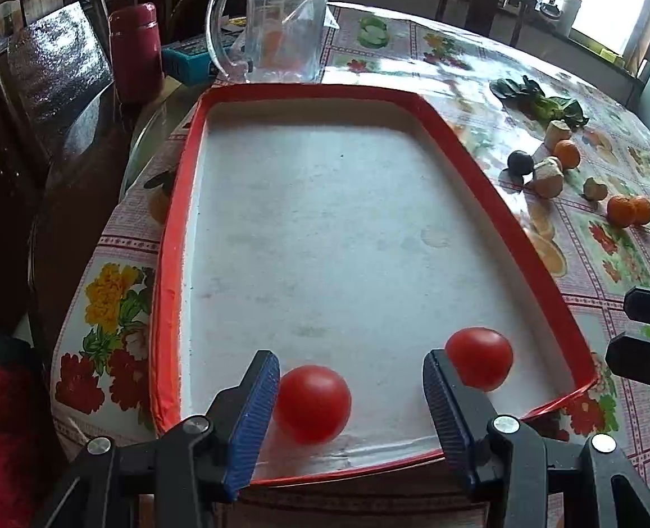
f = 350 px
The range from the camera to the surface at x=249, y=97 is 292 millimeters.
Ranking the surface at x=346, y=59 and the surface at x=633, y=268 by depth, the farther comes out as the surface at x=346, y=59.
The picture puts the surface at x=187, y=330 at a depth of 160 millimeters.
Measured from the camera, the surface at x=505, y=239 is 207 millimeters away.
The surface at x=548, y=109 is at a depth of 381 millimeters.
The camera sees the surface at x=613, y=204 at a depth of 260 millimeters.
